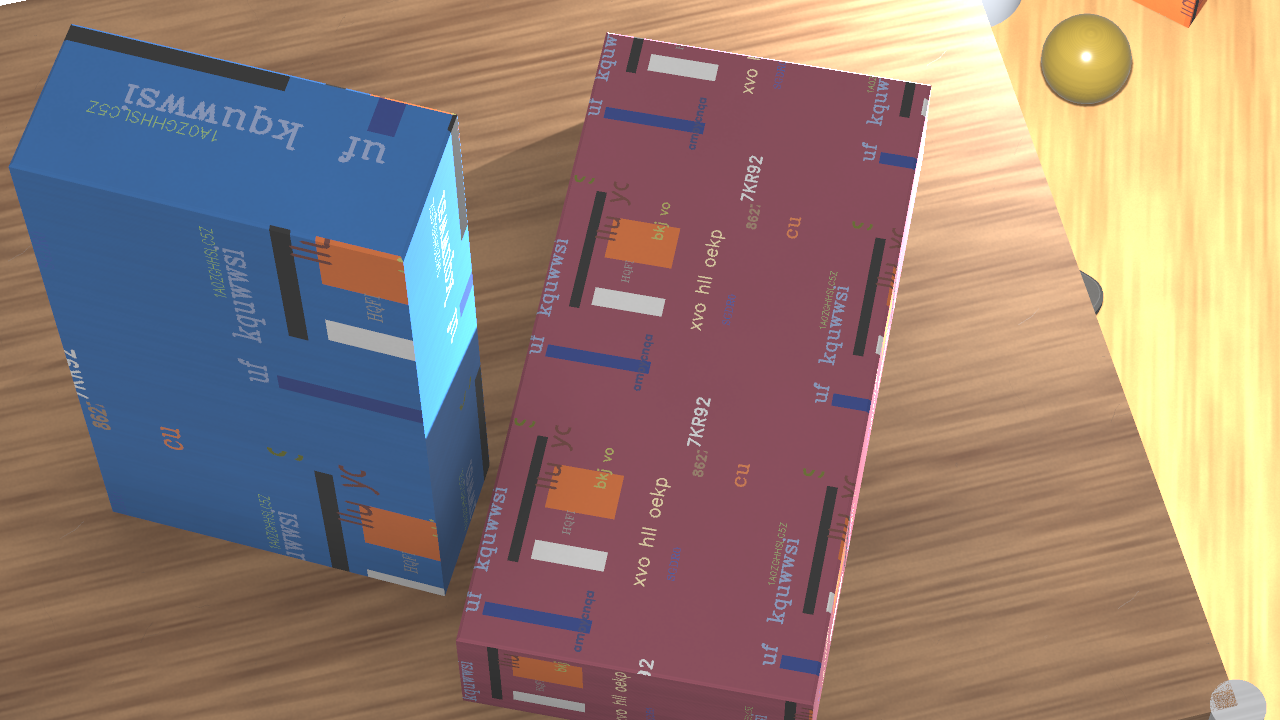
Prompt: is the box at (696, 392) more distant from the lens than the ball at (1086, 58)
Response: No

Prompt: Measure the straight-line distance from the spot at pixel (1062, 22) to the spot at pixel (82, 28). Use centimetres. No need to be exact. Write numbers in words.
Response: Eighty-three centimetres

Prompt: Distance of the spot at pixel (991, 4) from the lens in centimetres? No need to be exact. Write numbers in words.
Response: One hundred fifty-five centimetres

Prompt: How big is the depth gap between the spot at pixel (1062, 22) and the spot at pixel (82, 28) in centimetres? No need to be exact. Write numbers in words.
Response: Seventy-seven centimetres

Prompt: distance from camera to the spot at pixel (1091, 17) in centimetres? No need to be exact. Write numbers in words.
Response: One hundred fifty-three centimetres

